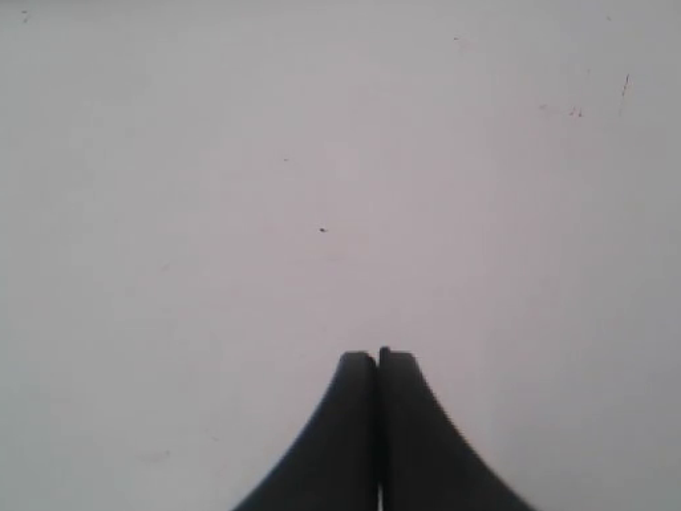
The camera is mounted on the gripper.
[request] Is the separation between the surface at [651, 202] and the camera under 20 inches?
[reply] yes
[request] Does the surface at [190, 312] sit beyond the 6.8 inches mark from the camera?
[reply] yes
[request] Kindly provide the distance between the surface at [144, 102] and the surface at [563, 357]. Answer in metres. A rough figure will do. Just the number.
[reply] 0.26
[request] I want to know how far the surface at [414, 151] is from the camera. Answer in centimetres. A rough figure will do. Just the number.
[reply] 31
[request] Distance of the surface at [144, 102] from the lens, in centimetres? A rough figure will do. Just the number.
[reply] 36
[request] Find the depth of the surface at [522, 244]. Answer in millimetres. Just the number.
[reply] 271
